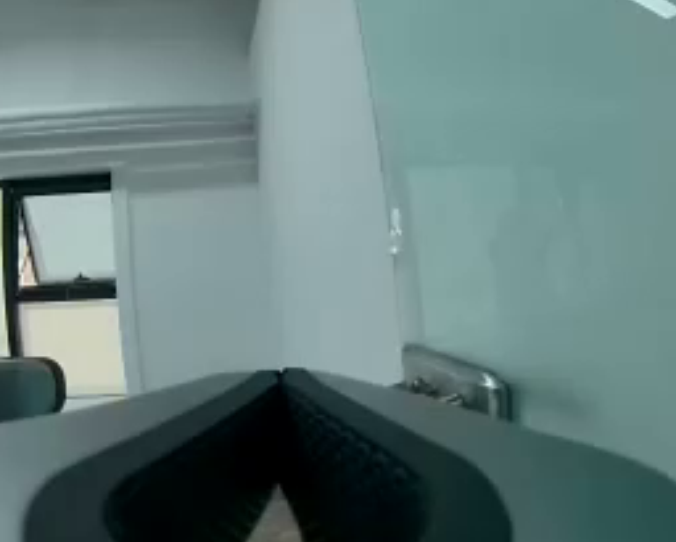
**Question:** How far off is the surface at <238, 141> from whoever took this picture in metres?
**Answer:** approx. 2.44 m

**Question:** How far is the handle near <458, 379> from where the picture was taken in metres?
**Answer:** approx. 0.39 m

